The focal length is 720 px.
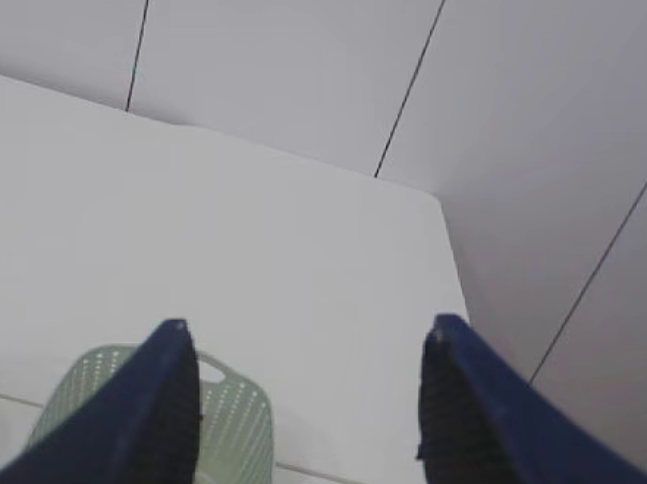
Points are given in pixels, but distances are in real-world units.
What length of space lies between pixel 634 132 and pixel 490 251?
27.9 cm

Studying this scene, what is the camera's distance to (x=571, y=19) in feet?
3.109

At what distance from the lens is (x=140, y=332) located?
697 mm

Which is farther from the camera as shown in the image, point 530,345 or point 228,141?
point 530,345

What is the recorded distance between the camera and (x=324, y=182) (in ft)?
3.496

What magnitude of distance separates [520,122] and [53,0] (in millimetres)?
684

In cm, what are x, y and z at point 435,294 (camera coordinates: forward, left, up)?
(90.6, -13.9, -6.4)

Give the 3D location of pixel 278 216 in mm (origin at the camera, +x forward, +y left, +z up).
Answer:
(948, 60, 34)

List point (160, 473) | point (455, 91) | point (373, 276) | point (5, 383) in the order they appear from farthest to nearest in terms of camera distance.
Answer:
point (455, 91)
point (373, 276)
point (5, 383)
point (160, 473)

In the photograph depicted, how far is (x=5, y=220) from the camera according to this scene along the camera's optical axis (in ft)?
2.556

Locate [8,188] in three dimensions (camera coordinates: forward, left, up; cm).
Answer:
(82.8, 36.4, 6.2)

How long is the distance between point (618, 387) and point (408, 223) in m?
0.545

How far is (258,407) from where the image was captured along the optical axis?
55.0cm

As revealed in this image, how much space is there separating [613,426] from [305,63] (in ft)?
2.846

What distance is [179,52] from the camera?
3.340 ft

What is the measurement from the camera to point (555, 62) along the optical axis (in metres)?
0.981

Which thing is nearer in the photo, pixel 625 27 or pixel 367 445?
pixel 367 445

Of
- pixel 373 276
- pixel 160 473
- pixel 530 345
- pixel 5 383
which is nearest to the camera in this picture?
pixel 160 473

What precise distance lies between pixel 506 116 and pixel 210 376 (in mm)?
636

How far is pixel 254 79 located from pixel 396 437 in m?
0.570

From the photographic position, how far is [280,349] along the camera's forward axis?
2.412 ft

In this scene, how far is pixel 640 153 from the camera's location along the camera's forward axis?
1.044 metres

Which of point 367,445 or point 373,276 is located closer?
point 367,445
